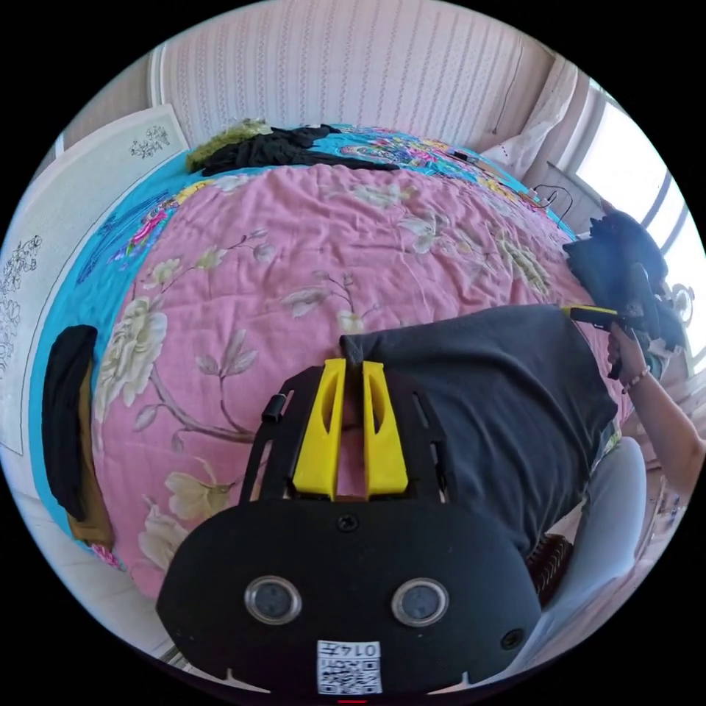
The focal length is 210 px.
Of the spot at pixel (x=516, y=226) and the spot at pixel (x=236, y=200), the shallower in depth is the spot at pixel (x=236, y=200).
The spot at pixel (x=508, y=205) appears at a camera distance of 48.3 cm.
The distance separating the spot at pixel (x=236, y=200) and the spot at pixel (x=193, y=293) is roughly 24.0 cm.
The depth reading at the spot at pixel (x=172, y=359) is 17.2 cm.
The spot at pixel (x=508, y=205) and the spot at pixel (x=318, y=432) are 89.2 cm apart.
